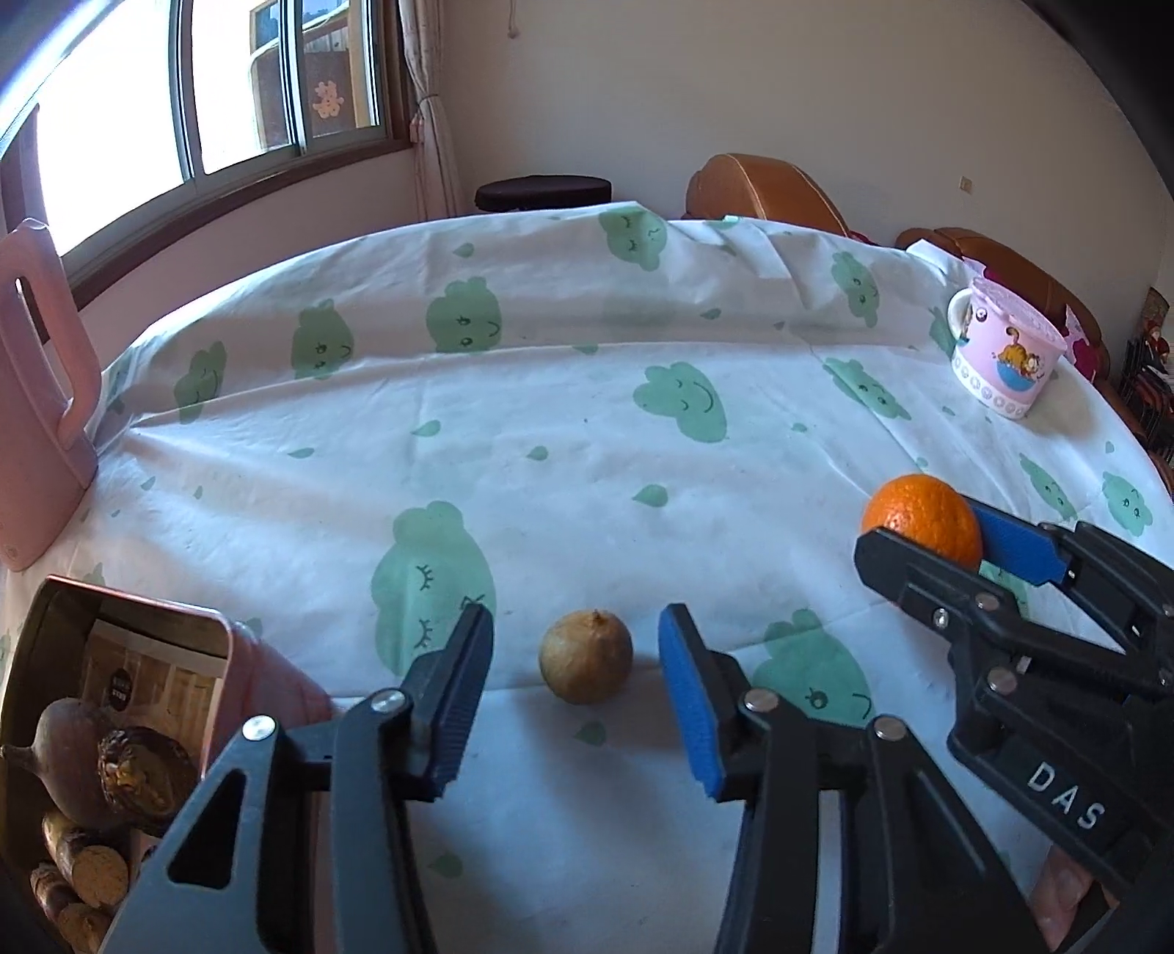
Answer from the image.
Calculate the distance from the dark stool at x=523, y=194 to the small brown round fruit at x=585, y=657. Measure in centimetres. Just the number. 188.0
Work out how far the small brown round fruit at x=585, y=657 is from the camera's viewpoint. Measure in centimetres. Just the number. 10.4
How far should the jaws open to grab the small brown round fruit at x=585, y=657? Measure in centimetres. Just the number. 2.4
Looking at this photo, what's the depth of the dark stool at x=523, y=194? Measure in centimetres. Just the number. 147.7
